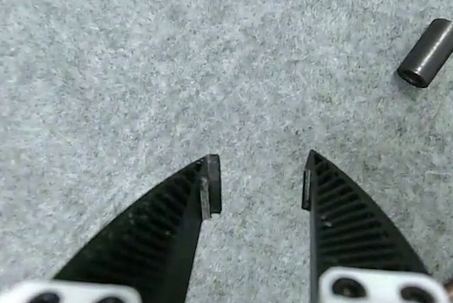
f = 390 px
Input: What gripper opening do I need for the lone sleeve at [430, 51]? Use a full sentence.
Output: For the lone sleeve at [430, 51], the width is 15 millimeters.
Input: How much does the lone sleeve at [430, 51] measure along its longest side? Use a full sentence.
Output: The actual length of the lone sleeve at [430, 51] is close to 33 millimeters.
